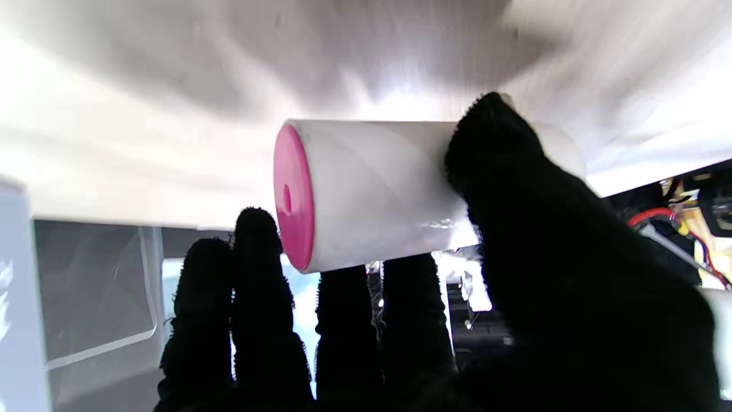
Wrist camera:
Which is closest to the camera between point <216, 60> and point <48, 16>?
point <48, 16>
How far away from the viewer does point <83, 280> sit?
38 centimetres
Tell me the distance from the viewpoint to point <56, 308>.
34 centimetres
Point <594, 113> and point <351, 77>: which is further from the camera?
point <594, 113>
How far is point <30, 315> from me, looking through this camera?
19 centimetres
